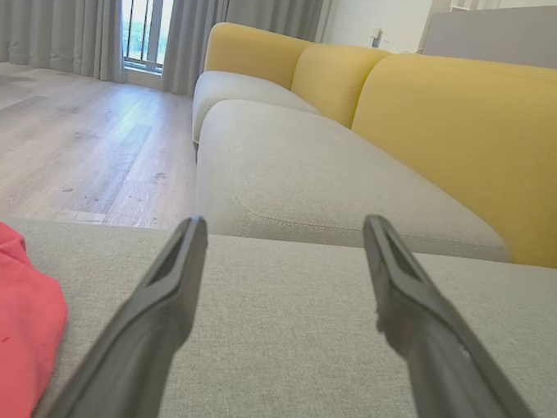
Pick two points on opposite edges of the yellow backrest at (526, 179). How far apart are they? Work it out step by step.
True size ≈ 40.7 cm
Edge pixels: (510, 251), (552, 70)
Size in pixels = √((552 - 510)² + (251 - 70)²) = 186 px
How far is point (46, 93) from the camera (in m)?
2.50
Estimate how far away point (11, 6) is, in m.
3.06
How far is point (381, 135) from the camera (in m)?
1.46
